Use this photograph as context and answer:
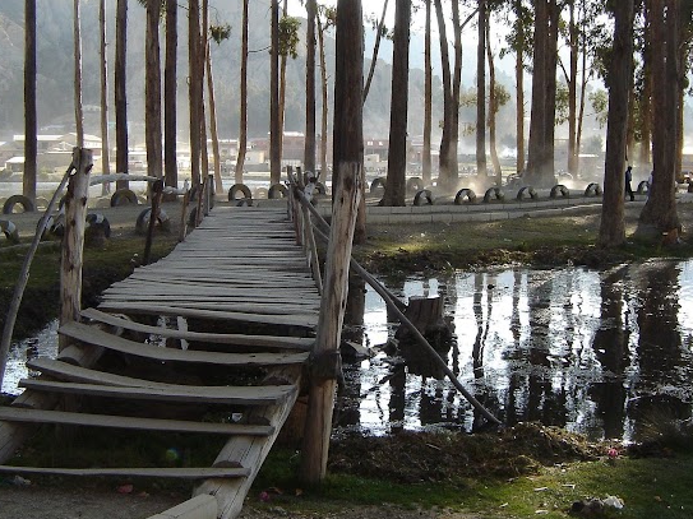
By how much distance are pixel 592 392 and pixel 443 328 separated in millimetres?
2336

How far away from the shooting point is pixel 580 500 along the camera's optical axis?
550 centimetres

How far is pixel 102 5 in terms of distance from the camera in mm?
37084

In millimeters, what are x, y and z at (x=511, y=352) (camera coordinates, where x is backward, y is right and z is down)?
(-10693, 1832, 1036)

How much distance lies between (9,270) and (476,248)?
9.25 metres

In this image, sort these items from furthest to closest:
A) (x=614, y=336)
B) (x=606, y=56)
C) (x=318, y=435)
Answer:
1. (x=606, y=56)
2. (x=614, y=336)
3. (x=318, y=435)

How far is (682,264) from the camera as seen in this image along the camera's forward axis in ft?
60.8

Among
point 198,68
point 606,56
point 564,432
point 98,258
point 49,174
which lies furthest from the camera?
point 49,174

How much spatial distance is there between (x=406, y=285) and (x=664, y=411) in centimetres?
720

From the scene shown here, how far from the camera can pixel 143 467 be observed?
5.68 m

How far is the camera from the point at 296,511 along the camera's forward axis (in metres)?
5.21

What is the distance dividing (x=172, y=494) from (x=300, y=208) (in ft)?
22.7

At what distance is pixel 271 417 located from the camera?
5587 mm

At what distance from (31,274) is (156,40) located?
1626 centimetres

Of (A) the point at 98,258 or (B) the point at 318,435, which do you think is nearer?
(B) the point at 318,435

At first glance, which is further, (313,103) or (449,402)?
(313,103)

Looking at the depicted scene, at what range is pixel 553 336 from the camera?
38.2 ft

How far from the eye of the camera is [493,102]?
4728cm

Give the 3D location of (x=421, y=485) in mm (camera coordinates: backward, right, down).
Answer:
(-5966, 467, 1401)

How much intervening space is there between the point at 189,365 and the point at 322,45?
119 ft

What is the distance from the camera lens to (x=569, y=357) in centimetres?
1045

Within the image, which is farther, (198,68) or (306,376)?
(198,68)

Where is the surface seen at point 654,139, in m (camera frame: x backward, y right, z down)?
(-21.72, 6.97, -2.72)
